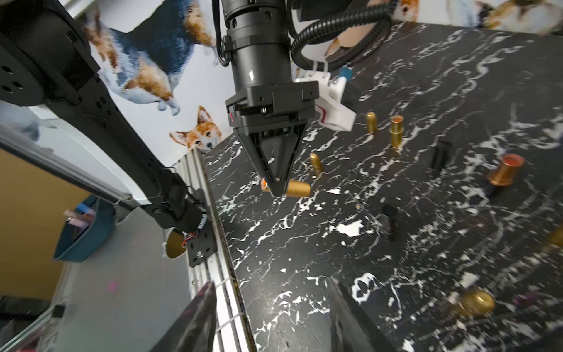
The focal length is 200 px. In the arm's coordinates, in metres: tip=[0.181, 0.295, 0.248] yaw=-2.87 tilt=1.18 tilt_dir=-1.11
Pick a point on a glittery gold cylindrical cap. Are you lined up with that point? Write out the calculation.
Glittery gold cylindrical cap: pixel (501, 177)
Where the gripper would land if lowered vertically: (349, 328)
Gap right in the image ≈ 0.218 m
Gap up in the image ≈ 0.133 m
Image right, in the arm's axes = (cos(yaw), sin(yaw)) = (cos(-2.87), sin(-2.87)) = (-0.963, -0.268)
Image up, in the arm's axes = (-sin(yaw), cos(yaw)) = (0.268, -0.963)
Move = gap right × image right + gap up × image up = 0.218 × (-0.963, -0.268) + 0.133 × (0.268, -0.963) = (-0.174, -0.187) m
New position = tip + move = (0.181, 0.295) + (-0.174, -0.187) = (0.007, 0.108) m
Distance to move = √((-0.174)² + (-0.187)²) = 0.255 m
Lined up (within 0.02 m)? 0.255 ≥ 0.02, so no
